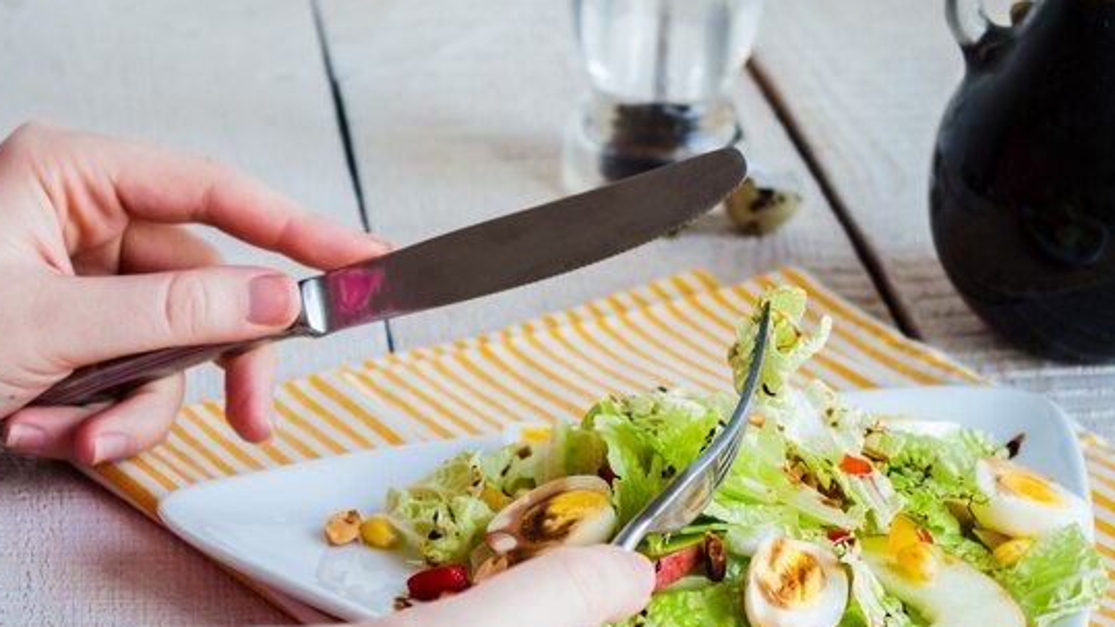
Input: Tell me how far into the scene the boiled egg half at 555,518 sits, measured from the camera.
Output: Maybe 676 millimetres.
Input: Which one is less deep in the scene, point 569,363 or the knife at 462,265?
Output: The knife at 462,265 is nearer the lens.
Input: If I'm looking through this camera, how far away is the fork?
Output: Estimated at 644 millimetres.
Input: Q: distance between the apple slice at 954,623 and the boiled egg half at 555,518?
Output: It's about 101 millimetres.
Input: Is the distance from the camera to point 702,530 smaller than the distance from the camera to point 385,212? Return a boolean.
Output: True
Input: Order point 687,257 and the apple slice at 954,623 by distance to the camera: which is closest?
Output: The apple slice at 954,623 is the nearer one.
